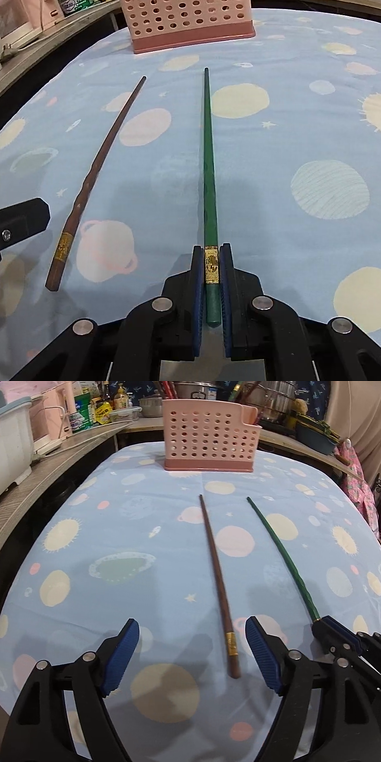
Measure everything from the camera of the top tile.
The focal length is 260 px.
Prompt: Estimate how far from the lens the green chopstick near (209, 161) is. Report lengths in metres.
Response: about 0.166 metres

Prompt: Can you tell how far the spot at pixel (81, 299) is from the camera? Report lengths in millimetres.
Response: about 130 millimetres

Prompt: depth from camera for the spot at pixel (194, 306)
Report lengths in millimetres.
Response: about 80 millimetres

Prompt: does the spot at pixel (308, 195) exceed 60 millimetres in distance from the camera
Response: yes

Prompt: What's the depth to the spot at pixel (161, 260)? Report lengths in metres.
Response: about 0.136 metres

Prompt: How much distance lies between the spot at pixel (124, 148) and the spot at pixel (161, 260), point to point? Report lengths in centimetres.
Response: about 10.5 centimetres

